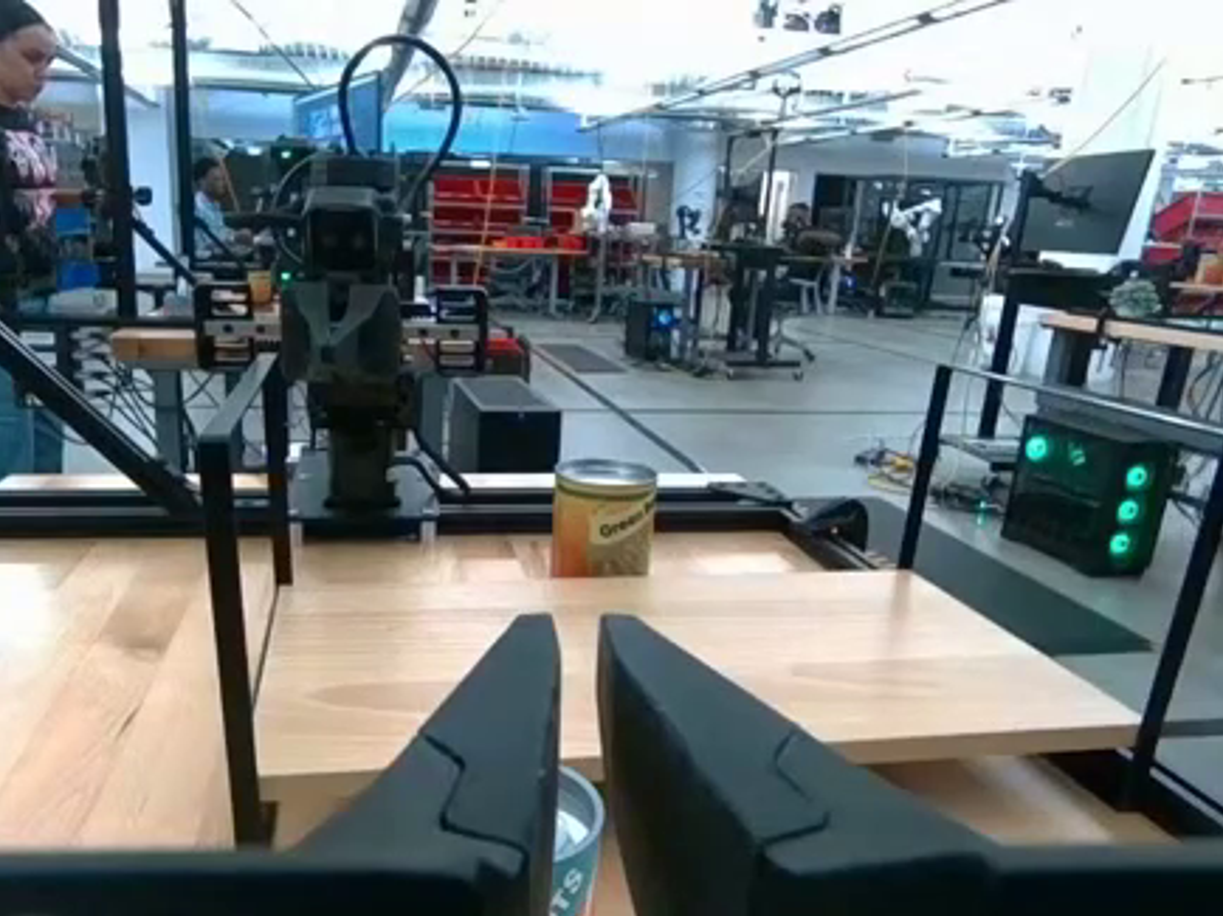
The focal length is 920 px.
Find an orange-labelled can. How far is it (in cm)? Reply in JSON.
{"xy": [604, 505], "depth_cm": 57.5}
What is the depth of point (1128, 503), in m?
3.476
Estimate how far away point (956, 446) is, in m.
4.542
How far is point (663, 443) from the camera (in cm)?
426.5
